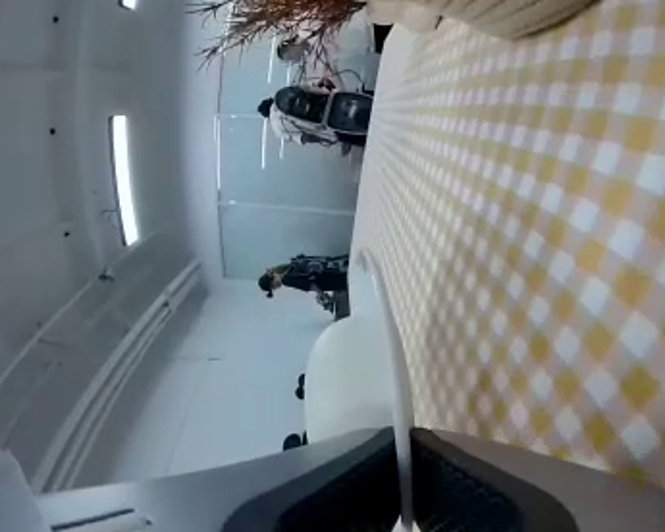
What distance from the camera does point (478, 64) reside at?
0.171 m

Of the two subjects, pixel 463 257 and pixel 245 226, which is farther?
pixel 245 226

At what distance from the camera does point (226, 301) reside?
415.7 cm

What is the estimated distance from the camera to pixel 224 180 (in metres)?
3.760

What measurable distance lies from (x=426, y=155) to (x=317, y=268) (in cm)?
297.1

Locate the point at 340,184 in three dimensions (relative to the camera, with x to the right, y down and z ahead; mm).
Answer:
(77, -1056, 3739)

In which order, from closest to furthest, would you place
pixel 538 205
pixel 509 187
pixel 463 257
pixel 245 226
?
pixel 538 205, pixel 509 187, pixel 463 257, pixel 245 226

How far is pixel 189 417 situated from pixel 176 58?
393.5cm

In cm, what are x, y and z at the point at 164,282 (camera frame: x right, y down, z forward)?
(-245.2, 21.6, 417.3)

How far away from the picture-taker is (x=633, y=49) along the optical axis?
0.175 ft

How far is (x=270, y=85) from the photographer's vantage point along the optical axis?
10.654 feet

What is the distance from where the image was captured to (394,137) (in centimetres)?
49.4

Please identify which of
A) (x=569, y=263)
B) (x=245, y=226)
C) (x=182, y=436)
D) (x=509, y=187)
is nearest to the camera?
(x=569, y=263)

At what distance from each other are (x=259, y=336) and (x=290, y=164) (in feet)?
7.011

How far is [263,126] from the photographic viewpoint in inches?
136.11

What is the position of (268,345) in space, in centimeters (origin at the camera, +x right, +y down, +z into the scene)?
(-76.9, 93.0, 343.9)

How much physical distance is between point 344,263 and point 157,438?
255.2 centimetres

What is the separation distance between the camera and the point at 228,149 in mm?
3596

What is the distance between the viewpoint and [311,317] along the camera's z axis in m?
3.886

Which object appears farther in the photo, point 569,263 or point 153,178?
point 153,178

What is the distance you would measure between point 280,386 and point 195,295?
2.117 m

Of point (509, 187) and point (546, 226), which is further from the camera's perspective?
point (509, 187)

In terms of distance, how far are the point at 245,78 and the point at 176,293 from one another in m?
2.656
